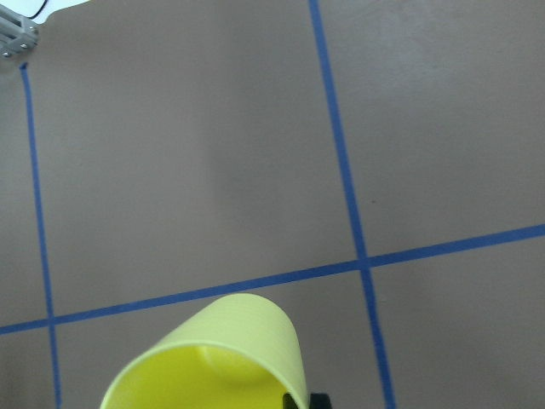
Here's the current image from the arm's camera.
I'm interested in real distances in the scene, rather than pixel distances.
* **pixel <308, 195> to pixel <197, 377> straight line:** 25 cm
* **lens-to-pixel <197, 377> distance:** 18 cm
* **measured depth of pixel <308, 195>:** 41 cm
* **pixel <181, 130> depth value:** 46 cm
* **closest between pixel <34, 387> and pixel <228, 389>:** Pixel <228, 389>
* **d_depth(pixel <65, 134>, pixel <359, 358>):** 14 cm
